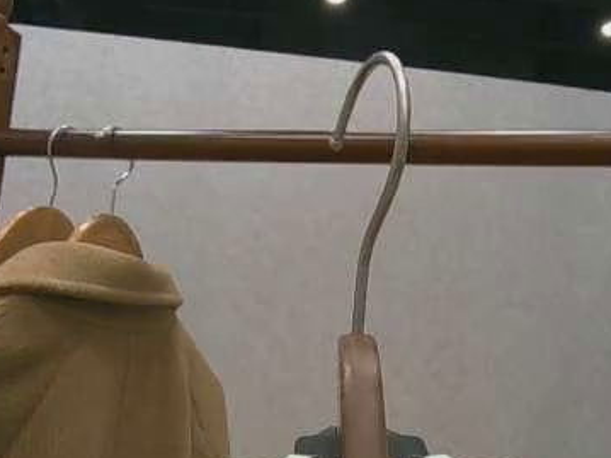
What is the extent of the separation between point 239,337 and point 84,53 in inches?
38.38

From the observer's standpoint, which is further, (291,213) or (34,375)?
(291,213)

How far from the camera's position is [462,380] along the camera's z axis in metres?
1.998

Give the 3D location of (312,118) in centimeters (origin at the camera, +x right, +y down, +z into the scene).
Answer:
(2.3, -33.4, 208.0)

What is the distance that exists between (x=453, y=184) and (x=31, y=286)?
1778 mm

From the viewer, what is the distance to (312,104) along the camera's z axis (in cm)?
208.4

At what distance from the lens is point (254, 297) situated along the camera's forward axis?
2.009 metres

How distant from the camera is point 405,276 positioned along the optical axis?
202.5 cm

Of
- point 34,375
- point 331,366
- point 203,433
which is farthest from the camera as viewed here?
point 331,366

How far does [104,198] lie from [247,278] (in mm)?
470

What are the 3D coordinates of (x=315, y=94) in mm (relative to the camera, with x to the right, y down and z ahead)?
(33, -407, 2087)

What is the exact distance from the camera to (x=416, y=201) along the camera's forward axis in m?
2.053

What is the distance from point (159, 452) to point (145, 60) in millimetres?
1767

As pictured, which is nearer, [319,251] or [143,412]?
[143,412]

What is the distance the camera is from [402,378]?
198.0 cm

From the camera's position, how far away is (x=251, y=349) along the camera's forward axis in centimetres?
198.6

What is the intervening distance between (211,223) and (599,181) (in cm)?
123.0

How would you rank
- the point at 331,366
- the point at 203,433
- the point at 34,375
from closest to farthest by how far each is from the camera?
1. the point at 34,375
2. the point at 203,433
3. the point at 331,366

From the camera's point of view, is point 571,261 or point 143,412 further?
point 571,261

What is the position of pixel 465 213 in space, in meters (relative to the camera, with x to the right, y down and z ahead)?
(0.496, -0.045, 2.068)

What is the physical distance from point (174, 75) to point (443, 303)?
3.534ft

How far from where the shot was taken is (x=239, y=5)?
459.8cm

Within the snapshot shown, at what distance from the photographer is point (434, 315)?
2.016 meters
